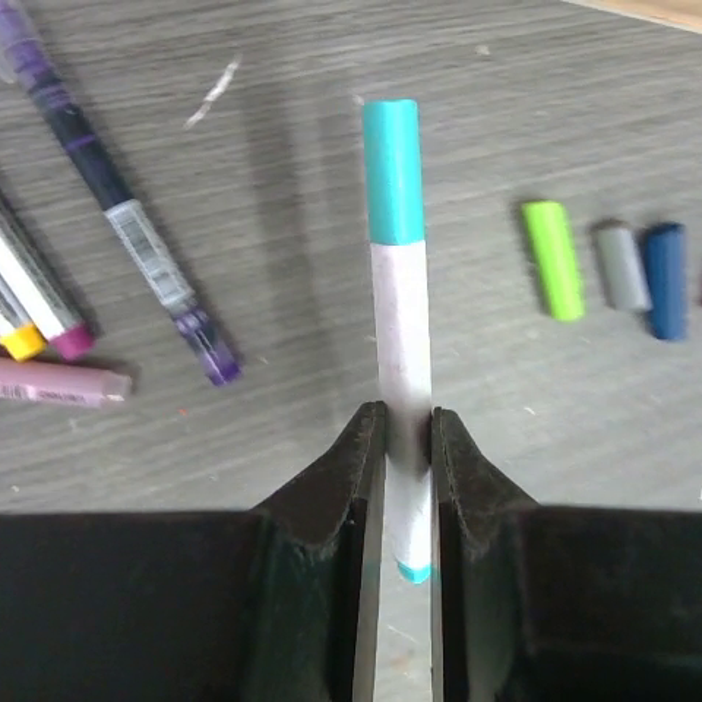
### What's the camera depth reading for the green cap at x=546, y=218 (cm)? Say it as you would aloud.
eighteen centimetres

### Tell me how long the green cap at x=546, y=218 is, end to end. Use cm. Say it as you would aloud.
four centimetres

### What's the overall length of the blue cap at x=666, y=271 (cm)? Say it as you would aloud.
four centimetres

### need distance the marker at x=389, y=120 to the blue cap at x=666, y=271
Use cm. Say it as you would aloud.
thirteen centimetres

### Could you tell me how long the marker at x=389, y=120 is in the real world (cm)? Say it as you would aloud.
twelve centimetres

